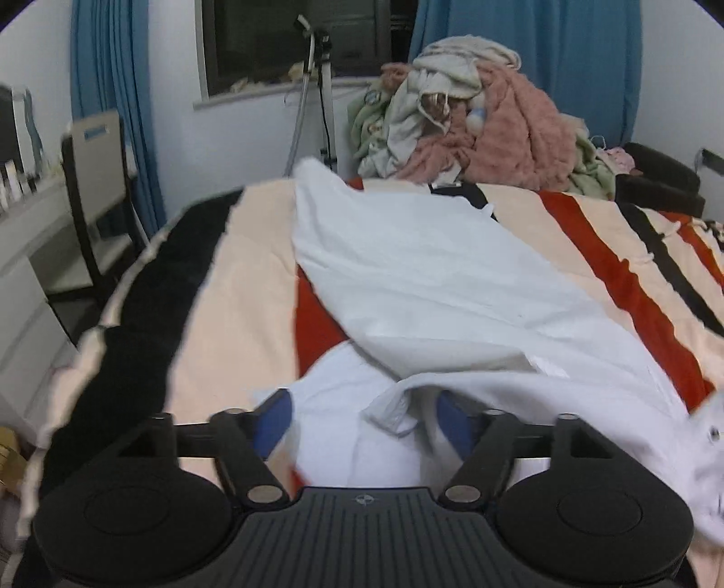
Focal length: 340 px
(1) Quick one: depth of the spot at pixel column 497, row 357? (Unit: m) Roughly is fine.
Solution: Roughly 0.17 metres.
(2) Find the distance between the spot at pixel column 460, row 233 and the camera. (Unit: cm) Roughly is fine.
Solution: Roughly 35 centimetres.
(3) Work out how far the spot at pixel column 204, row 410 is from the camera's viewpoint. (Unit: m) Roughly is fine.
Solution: Roughly 0.21 metres.
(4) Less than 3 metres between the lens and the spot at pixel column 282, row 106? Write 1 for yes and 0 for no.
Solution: 1
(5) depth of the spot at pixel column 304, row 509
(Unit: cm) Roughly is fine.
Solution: Roughly 6 centimetres.
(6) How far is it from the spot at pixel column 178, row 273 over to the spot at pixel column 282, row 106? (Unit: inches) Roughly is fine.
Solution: Roughly 55 inches.
